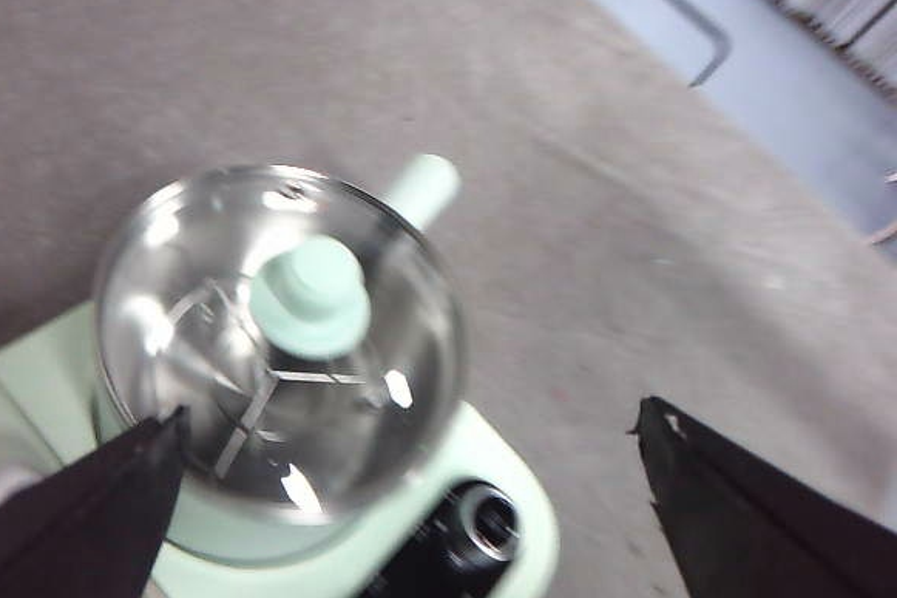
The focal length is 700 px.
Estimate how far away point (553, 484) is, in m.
0.466
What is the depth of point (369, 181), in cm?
55.0
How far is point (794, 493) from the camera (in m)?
0.087
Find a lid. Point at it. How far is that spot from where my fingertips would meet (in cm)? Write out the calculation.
Where the fingertips would meet: at (420, 422), depth ≈ 12.3 cm
Lid: at (270, 300), depth ≈ 27.1 cm
Forward = object depth - fingertip depth = 27.1 - 12.3 = 14.8 cm
Right of the fingertips ≈ -5.6 cm
Down from the fingertips ≈ -1.2 cm
Straight-line distance = √(forward² + right² + down²) = √(14.8² + (-5.6)² + (-1.2)²) = 15.9 cm
